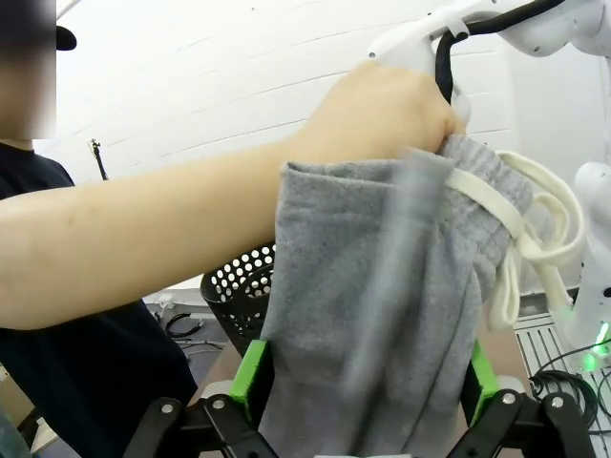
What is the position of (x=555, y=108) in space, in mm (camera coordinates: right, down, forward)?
(1195, -599, 1263)

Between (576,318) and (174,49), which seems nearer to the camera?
(576,318)

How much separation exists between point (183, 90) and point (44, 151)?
1443 mm

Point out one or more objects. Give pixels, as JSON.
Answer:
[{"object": "pants", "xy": [382, 316]}]

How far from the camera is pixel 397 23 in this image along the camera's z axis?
136.9 centimetres

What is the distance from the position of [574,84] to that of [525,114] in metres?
0.328

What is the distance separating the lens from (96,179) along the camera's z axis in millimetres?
2093

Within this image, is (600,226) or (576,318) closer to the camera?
(600,226)

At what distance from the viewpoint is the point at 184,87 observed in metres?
1.703

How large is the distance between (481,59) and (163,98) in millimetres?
1687

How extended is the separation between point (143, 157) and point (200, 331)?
1.170 meters

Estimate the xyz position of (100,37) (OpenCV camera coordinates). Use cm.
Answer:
(-128.5, -123.3, 165.1)

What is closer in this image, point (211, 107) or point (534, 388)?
point (534, 388)

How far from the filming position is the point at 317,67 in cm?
152.7

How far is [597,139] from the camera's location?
1232mm

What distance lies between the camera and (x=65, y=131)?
199.2 cm

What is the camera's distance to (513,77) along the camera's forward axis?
4.207 feet

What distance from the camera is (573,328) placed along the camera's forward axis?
56.4cm
